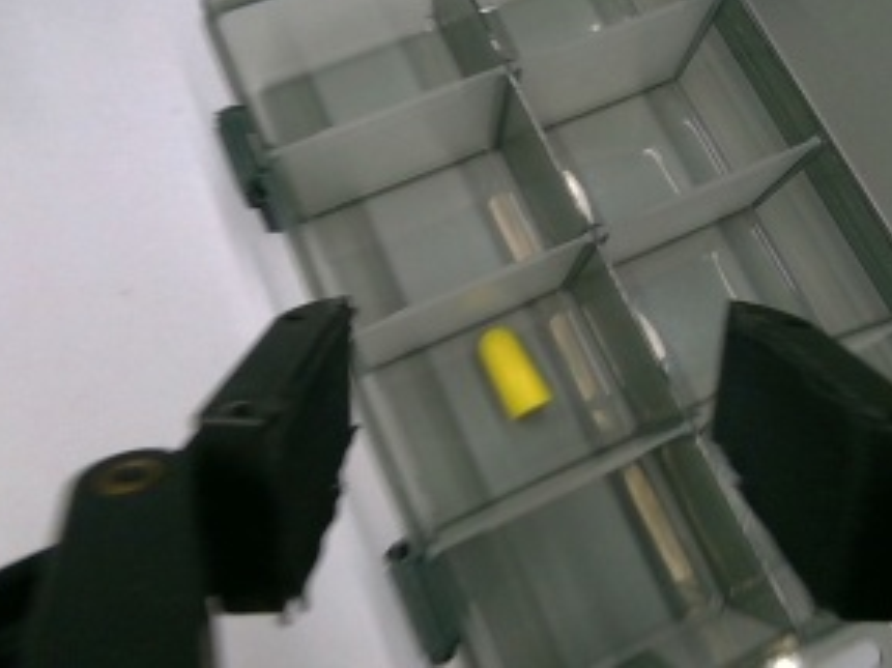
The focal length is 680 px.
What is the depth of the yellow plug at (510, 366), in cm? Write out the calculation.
Physical size ~ 2.4 cm
Endpoints: (490, 327), (532, 410)
Size in the image = sqrt((532 - 490)**2 + (410 - 327)**2) = 93 px
Depth = focal length * physical size / size in the image = 680 * 2.4 / 93 = 17.5 cm
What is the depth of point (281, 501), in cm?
6.8
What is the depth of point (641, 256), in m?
0.20
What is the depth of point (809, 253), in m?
0.20
